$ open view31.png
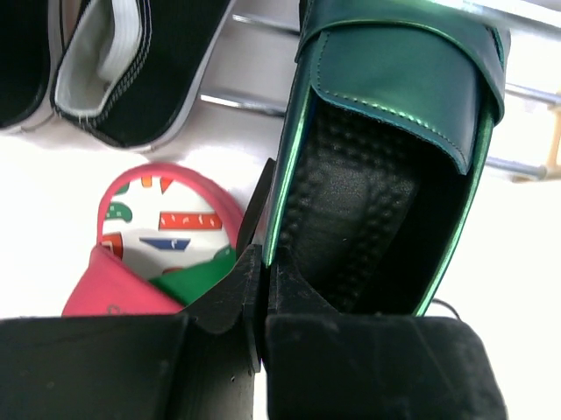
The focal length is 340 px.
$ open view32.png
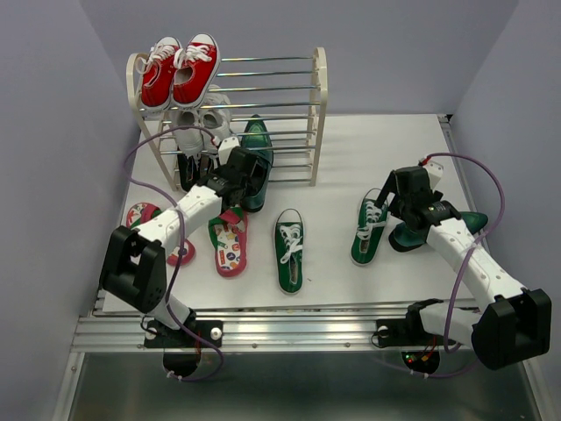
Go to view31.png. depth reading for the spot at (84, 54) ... 160 millimeters
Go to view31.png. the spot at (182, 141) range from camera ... 255 millimeters
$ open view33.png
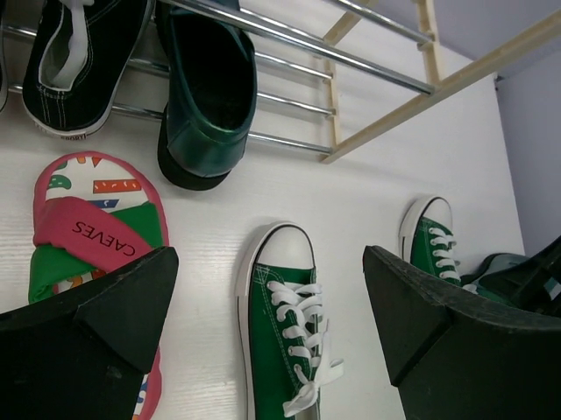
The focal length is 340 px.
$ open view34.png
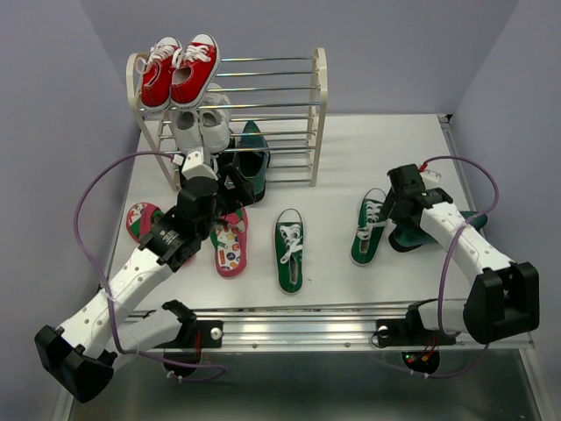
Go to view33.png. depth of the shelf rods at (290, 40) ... 253 millimeters
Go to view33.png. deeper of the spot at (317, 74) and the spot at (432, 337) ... The spot at (317, 74)
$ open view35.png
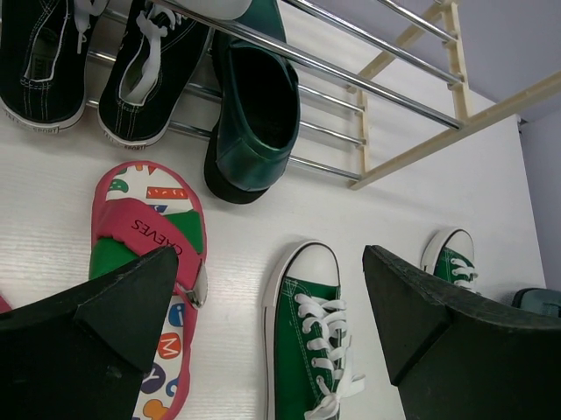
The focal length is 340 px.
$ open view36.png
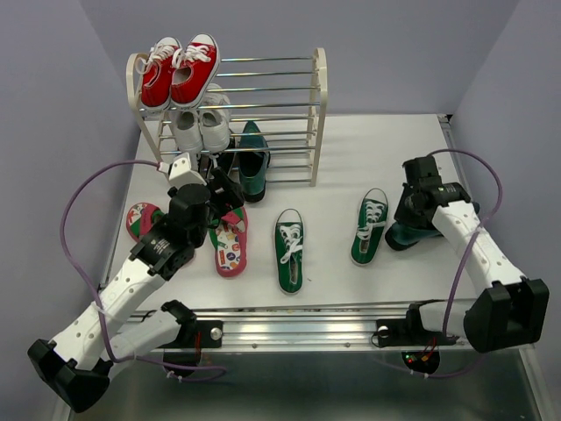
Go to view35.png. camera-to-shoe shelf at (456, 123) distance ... 347 millimeters
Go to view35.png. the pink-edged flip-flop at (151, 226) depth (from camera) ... 289 millimeters
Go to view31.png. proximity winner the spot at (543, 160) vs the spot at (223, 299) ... The spot at (223, 299)
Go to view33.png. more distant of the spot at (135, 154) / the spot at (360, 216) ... The spot at (360, 216)
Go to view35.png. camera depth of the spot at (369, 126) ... 565 millimeters
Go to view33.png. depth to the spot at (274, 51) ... 484 millimeters
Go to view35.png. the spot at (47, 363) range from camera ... 69 millimeters
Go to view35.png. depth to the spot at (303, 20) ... 557 millimeters
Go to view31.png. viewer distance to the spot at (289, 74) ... 260 millimeters
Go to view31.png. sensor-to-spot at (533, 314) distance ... 302 millimeters
